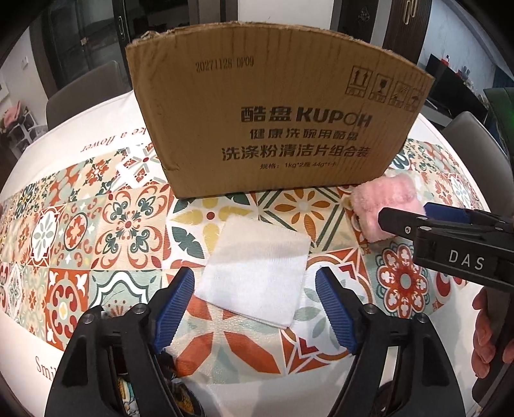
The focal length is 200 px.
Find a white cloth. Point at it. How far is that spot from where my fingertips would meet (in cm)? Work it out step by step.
Where the fingertips would meet: at (254, 269), depth ≈ 13.1 cm
White cloth: at (252, 277), depth ≈ 15.2 cm
Forward = object depth − fingertip depth = 15.2 − 13.1 = 2.1 cm
Right of the fingertips ≈ -0.1 cm
Down from the fingertips ≈ 1.2 cm
Straight-line distance = √(forward² + right² + down²) = √(2.1² + (-0.1)² + 1.2²) = 2.4 cm
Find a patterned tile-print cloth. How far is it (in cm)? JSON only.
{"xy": [102, 232], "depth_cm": 17.0}
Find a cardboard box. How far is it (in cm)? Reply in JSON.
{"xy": [243, 106], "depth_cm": 11.0}
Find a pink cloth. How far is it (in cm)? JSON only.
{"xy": [384, 191], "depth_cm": 13.7}
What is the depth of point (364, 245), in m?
0.169
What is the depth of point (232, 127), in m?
0.124
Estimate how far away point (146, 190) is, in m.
0.199
